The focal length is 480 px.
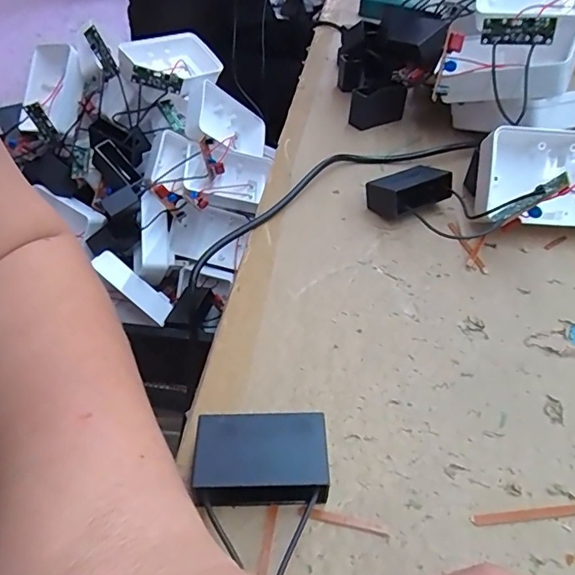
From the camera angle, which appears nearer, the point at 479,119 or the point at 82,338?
the point at 82,338

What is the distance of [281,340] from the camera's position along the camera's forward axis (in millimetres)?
233

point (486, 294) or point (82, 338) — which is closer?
point (82, 338)

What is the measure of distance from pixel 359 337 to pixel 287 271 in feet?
0.191

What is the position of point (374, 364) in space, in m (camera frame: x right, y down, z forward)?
(0.041, 0.036, 0.224)

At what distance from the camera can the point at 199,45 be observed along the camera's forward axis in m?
0.500

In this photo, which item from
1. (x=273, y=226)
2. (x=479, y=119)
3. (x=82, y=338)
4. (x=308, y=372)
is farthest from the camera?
(x=479, y=119)

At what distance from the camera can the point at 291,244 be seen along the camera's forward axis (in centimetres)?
28.7

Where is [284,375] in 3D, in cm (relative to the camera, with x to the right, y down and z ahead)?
(-0.1, 4.0, 21.9)

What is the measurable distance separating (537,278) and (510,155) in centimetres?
8.8

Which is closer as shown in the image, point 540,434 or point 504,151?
point 540,434

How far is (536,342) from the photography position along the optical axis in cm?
23.6

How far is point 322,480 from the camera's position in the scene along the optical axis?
0.545 ft

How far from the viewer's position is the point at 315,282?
10.34 inches

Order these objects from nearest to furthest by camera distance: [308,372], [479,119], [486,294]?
[308,372] → [486,294] → [479,119]

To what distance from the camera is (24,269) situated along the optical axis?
210 mm

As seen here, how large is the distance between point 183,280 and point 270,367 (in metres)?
0.292

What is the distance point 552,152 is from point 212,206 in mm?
303

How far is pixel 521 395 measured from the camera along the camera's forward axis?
0.215 metres

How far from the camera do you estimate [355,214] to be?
0.313 metres

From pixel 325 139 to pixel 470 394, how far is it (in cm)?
24.6

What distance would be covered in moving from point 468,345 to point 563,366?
1.72 inches

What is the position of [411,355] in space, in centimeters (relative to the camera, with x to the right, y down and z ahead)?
(6.0, 3.3, 22.9)
